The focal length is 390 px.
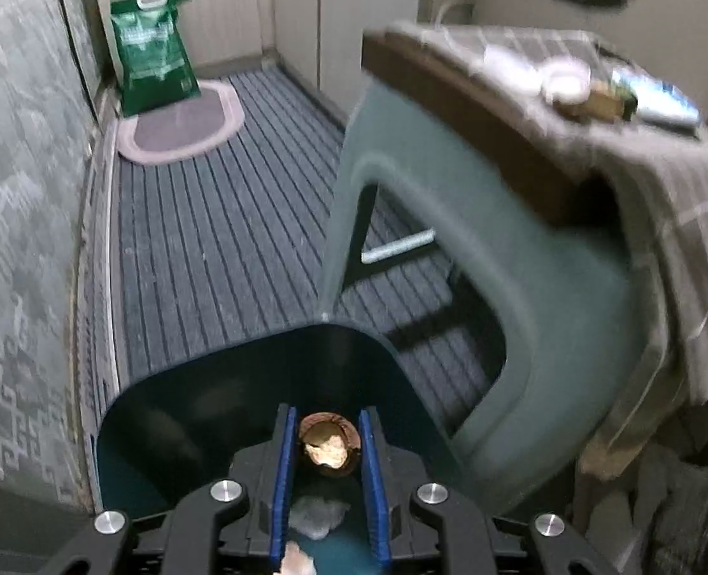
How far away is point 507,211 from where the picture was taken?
17.2cm

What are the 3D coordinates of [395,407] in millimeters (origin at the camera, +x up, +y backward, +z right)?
(-91, -287, 32)

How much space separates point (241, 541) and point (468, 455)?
0.717 feet

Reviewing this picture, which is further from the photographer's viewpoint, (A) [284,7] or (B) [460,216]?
(A) [284,7]

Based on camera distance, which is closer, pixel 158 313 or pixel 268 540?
pixel 268 540

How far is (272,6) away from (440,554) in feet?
4.992

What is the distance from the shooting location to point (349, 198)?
0.308m

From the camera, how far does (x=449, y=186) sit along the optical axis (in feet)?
0.668

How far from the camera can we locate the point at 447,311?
65.4 centimetres

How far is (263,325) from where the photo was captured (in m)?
0.609

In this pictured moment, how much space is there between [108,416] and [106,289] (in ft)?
1.432

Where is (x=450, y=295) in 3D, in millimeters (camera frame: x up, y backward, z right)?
(-12, -678, 170)

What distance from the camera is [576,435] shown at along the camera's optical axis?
174mm

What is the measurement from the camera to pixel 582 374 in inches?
6.12

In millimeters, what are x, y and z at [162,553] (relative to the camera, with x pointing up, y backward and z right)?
(-52, -57, -37)

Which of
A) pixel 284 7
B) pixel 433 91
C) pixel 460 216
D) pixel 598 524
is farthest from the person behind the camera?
pixel 284 7

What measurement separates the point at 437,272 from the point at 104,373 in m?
0.576

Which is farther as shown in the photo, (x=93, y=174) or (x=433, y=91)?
(x=93, y=174)

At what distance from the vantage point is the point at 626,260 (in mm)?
128

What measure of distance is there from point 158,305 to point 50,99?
43.1 centimetres

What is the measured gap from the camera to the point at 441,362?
1.945 feet

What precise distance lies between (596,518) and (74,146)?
1092mm

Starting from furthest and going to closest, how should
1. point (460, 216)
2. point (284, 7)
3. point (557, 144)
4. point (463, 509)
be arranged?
point (284, 7) → point (460, 216) → point (557, 144) → point (463, 509)
